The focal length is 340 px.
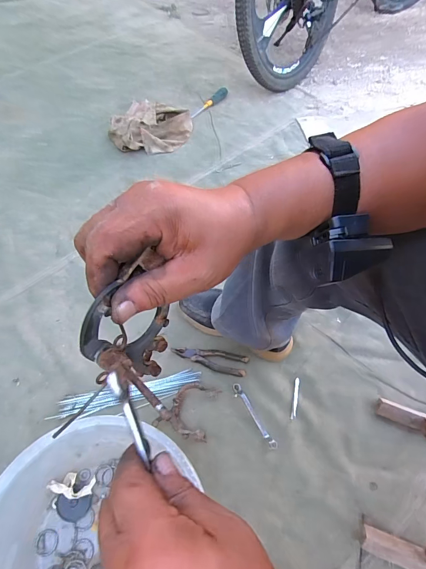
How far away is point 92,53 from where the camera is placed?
130.6 cm

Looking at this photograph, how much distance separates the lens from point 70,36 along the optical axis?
1.353m

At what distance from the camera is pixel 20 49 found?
4.073ft

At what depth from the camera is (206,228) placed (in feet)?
0.666

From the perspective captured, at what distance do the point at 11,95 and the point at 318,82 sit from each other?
1103mm

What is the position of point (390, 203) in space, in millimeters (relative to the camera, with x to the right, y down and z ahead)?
(134, -61, 256)

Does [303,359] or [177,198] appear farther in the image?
[303,359]

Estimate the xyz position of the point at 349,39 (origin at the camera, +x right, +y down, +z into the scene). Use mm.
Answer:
(588, -1054, 1466)

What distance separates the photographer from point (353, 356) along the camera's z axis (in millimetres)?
739

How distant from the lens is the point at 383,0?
1316mm

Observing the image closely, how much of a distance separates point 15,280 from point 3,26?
3.996 ft

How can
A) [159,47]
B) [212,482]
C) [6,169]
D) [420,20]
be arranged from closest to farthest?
1. [212,482]
2. [6,169]
3. [159,47]
4. [420,20]

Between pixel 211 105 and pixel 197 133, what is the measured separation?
153 millimetres

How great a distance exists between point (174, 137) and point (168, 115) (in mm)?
71

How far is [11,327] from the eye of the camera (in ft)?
2.424

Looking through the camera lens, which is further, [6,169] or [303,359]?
[6,169]

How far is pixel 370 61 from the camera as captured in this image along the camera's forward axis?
4.513 ft

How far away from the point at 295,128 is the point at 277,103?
132 millimetres

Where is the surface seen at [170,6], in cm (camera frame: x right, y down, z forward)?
(-20.0, -129.6, 157.4)

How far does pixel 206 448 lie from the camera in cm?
63.8

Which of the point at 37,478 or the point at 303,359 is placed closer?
the point at 37,478

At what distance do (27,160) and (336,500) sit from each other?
1.156m

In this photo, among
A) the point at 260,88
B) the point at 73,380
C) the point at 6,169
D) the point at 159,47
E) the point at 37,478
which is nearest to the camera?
the point at 37,478
